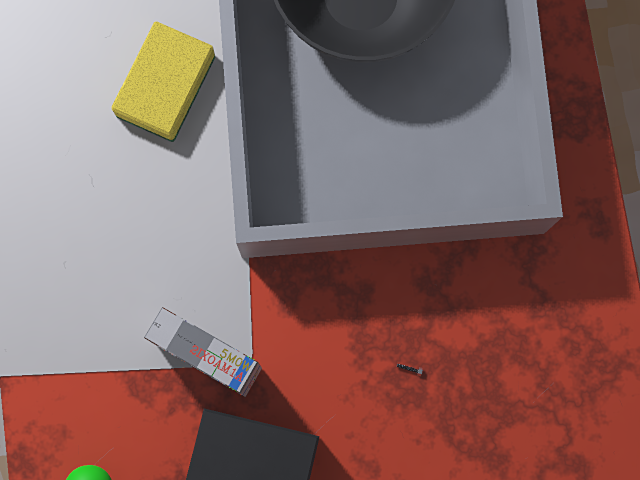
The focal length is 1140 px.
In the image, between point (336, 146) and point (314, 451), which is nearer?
point (314, 451)

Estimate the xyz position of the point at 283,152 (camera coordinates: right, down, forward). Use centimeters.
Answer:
(-3.2, -7.6, 98.6)

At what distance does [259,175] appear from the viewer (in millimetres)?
982

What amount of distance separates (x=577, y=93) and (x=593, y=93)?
1.4 centimetres

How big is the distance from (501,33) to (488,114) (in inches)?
2.97

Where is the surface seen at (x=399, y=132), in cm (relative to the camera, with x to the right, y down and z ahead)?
(6.9, -9.3, 98.9)

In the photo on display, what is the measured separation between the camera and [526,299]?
0.969m

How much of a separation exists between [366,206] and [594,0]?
100.1cm

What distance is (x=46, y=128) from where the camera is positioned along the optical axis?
0.991 m

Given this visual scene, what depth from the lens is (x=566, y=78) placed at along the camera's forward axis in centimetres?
100.4

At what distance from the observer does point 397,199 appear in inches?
38.54

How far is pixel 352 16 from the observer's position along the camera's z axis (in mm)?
1004

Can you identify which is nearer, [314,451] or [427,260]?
[314,451]

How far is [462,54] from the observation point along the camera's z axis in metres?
1.002

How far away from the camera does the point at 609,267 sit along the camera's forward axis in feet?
3.196

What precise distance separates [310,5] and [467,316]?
304mm
